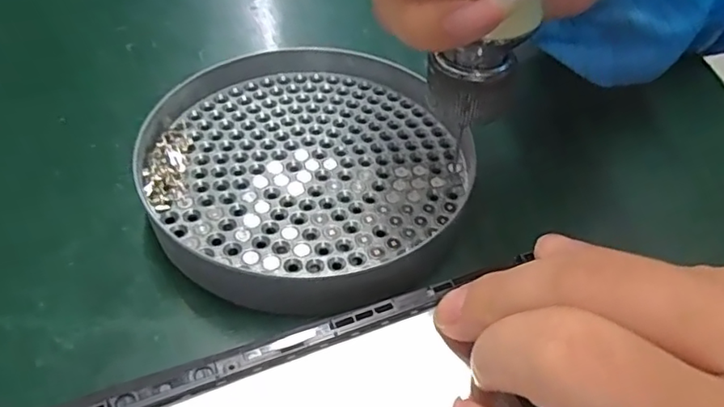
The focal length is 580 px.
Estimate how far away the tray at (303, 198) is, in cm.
20.1
